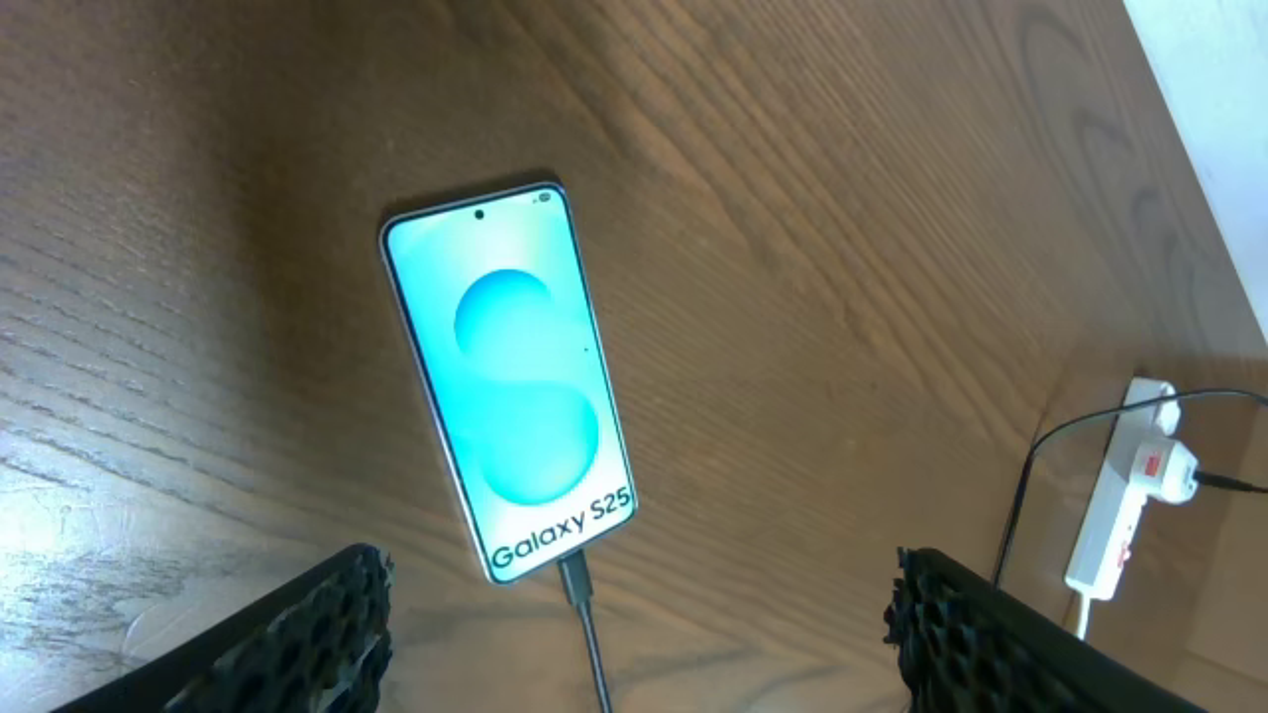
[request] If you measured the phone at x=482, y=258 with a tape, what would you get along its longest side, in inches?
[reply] 5.7 inches
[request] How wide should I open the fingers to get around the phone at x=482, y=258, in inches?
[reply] 2.7 inches
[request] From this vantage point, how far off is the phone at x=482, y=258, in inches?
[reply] 8.9 inches
